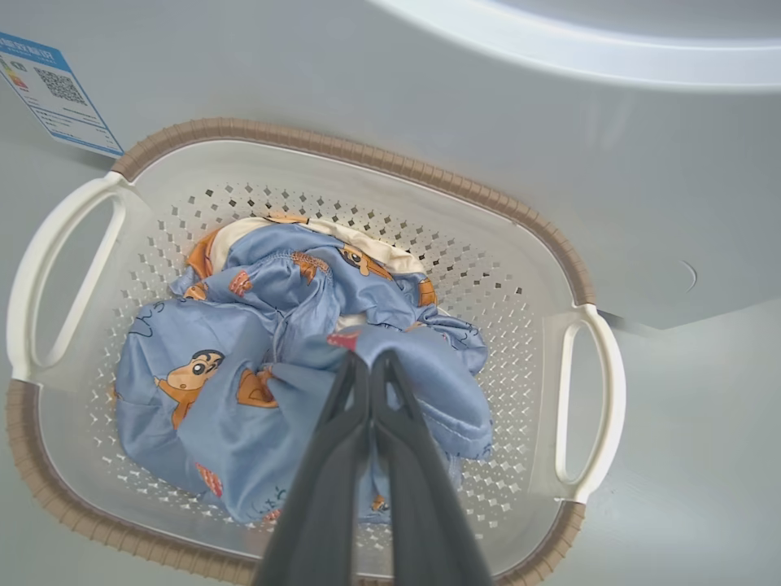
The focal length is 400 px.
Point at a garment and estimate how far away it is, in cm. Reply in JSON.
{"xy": [236, 347], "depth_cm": 23.1}
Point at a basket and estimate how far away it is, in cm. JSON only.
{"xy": [221, 169], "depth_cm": 24.1}
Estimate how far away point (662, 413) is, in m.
0.40
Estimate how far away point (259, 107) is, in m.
0.22
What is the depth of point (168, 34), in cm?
18.8
